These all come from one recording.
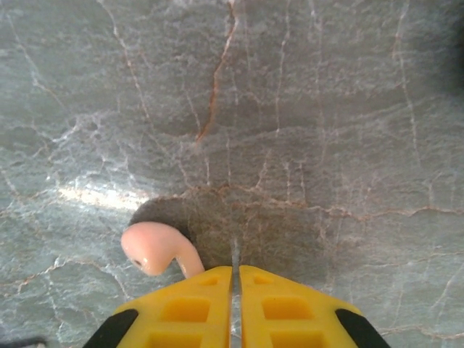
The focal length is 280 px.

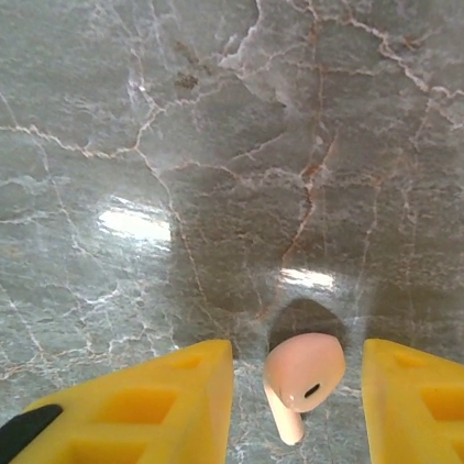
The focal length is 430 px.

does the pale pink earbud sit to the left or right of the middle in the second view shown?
right

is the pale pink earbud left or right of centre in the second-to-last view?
left

